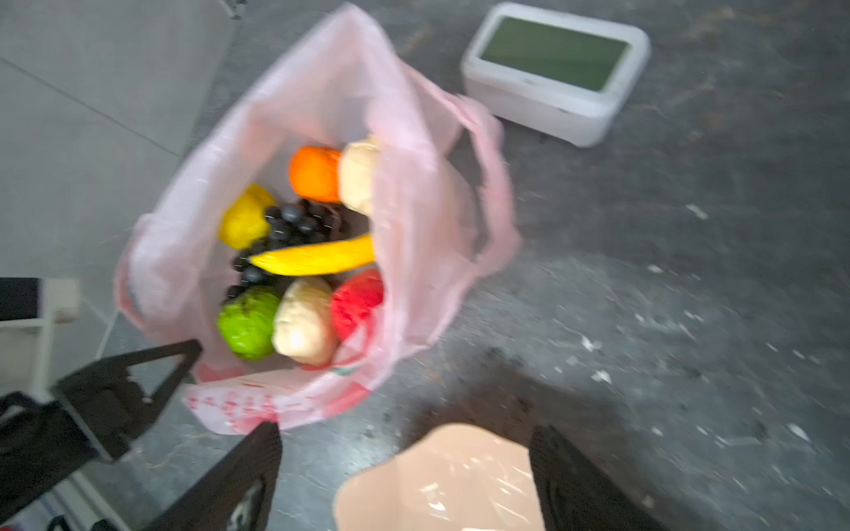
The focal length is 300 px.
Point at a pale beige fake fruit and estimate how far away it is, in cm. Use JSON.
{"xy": [358, 159], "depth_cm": 26.4}
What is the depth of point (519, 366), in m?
0.255
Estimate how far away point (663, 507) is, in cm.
20.9
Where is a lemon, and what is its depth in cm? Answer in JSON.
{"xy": [246, 227], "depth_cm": 30.7}
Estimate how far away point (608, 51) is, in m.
0.234
